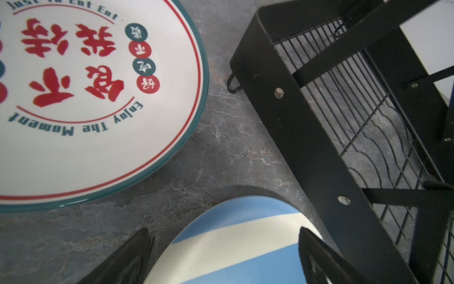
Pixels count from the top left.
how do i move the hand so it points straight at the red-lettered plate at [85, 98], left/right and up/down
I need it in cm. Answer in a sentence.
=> Aligning the claw with the red-lettered plate at [85, 98] in the gripper's own frame takes 10.4cm left and 6.3cm up.
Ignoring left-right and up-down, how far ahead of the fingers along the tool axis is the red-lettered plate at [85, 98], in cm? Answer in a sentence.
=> In the pointing direction, the distance still to close between the jaws and the red-lettered plate at [85, 98] is 6.2cm.
